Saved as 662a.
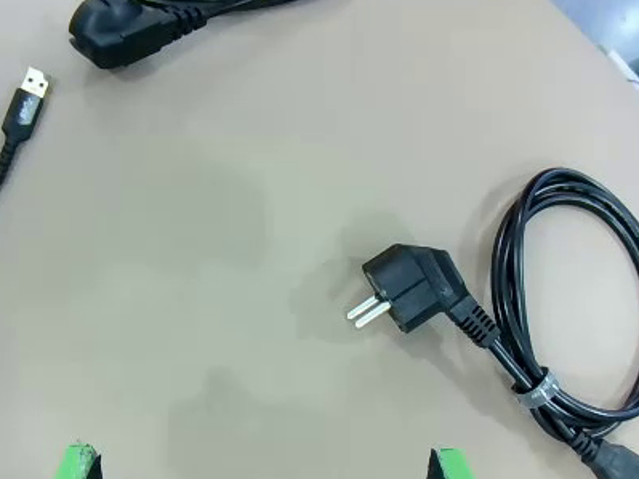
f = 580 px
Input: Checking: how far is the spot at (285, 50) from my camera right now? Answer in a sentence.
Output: The spot at (285, 50) has a depth from the camera of 11.2 inches.
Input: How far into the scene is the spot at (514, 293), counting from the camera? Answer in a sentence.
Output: The spot at (514, 293) appears at a camera distance of 11.0 inches.
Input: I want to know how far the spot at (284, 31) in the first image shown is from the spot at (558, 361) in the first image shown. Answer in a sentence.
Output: The straight-line distance between the spot at (284, 31) in the first image shown and the spot at (558, 361) in the first image shown is 8.9 inches.
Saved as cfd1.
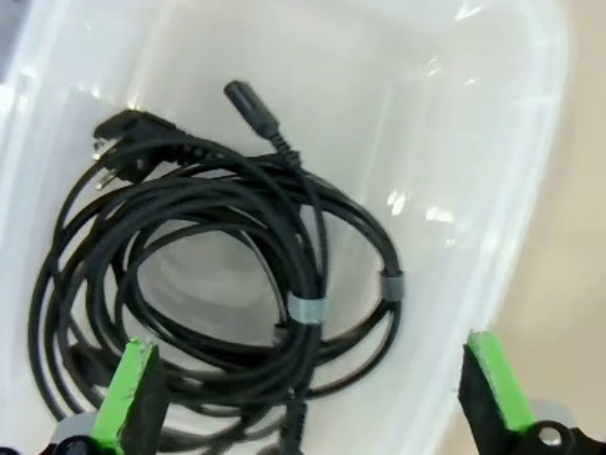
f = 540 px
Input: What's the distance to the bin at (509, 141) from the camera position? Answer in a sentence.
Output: The bin at (509, 141) has a depth from the camera of 8.4 inches.
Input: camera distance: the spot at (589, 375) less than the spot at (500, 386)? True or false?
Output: False.
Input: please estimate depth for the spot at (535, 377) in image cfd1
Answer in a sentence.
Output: Seen from the camera, the spot at (535, 377) in image cfd1 lies at a depth of 13.7 inches.
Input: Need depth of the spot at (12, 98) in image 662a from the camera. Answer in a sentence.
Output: The distance between the lens and the spot at (12, 98) in image 662a is 9.2 inches.
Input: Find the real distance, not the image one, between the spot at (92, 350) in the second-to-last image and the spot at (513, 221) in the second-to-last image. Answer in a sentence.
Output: distance from the spot at (92, 350) in the second-to-last image to the spot at (513, 221) in the second-to-last image is roughly 8.4 inches
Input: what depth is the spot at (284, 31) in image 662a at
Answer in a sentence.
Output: The depth of the spot at (284, 31) in image 662a is 11.3 inches.
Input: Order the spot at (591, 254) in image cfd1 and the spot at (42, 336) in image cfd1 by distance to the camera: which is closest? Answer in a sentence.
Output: Depth-wise, of the spot at (591, 254) in image cfd1 and the spot at (42, 336) in image cfd1, the nearer is the spot at (42, 336) in image cfd1.
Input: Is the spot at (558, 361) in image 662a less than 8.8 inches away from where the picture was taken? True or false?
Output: False.
